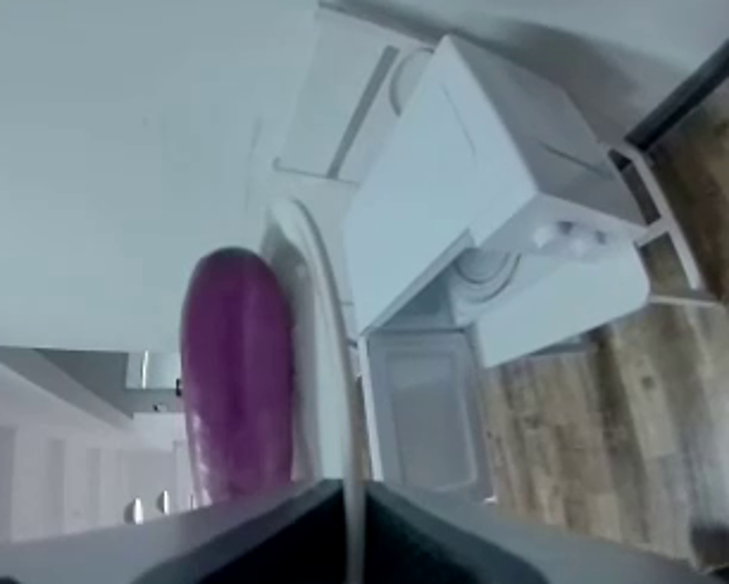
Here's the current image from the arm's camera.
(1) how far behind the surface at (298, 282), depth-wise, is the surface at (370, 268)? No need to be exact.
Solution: 490 millimetres.
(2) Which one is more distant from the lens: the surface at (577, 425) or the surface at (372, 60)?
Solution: The surface at (577, 425).
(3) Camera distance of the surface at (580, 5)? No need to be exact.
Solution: 421 millimetres.
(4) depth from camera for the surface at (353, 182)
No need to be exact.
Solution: 743 millimetres.
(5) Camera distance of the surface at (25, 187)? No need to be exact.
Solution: 598 millimetres.
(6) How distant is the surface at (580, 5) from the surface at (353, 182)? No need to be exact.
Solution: 521 millimetres.
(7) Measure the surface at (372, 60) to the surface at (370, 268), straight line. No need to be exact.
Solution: 339 millimetres.
